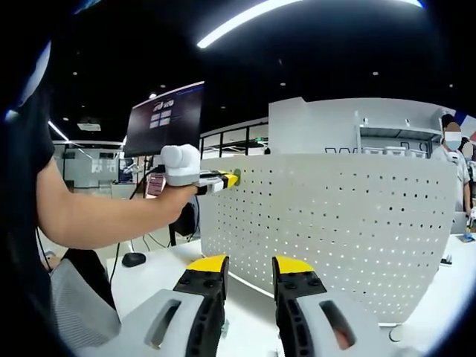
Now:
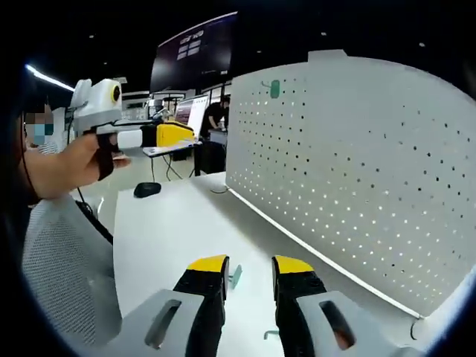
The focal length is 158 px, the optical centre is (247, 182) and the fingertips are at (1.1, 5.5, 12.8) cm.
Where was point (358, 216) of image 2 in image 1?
[327, 256]
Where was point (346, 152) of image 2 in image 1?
[310, 208]
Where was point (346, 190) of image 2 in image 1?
[313, 239]
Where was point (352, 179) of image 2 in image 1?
[317, 228]
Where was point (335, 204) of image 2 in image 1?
[305, 250]
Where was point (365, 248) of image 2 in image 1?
[340, 278]
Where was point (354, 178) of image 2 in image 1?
[318, 227]
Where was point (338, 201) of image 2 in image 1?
[308, 247]
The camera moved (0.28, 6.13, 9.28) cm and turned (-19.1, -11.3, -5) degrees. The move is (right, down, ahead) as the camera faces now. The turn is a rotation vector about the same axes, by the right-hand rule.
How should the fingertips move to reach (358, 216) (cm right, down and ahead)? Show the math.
Same point in image 1: (327, 256)
Lens distortion: too large to triangulate
Depth by eye ≈ 20.6 cm
Right of the camera ≈ 18.0 cm
Down from the camera ≈ 5.6 cm
Offset = (right, down, depth) − fingertips = (18.0, 5.6, 20.6) − (1.1, 5.5, 12.8) = (16.9, 0.1, 7.8) cm
Would closing now pinch that exact spot? no
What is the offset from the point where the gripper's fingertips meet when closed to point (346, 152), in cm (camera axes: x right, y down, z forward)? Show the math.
Same point in image 1: (310, 208)
Lens distortion: too large to triangulate
Depth by eye ≈ 20.9 cm
Right of the camera ≈ 15.6 cm
Down from the camera ≈ -4.7 cm
Offset = (right, down, depth) − fingertips = (15.6, -4.7, 20.9) − (1.1, 5.5, 12.8) = (14.5, -10.2, 8.1) cm
Would closing now pinch that exact spot? no
